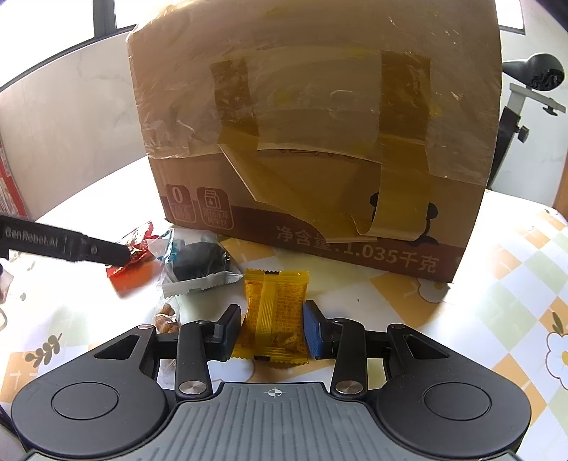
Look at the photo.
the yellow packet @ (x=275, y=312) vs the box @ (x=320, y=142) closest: yellow packet
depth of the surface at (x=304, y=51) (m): 0.125
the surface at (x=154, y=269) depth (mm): 231
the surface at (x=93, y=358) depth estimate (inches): 2.4
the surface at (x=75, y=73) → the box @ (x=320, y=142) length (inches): 49.1
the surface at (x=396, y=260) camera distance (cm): 18.9
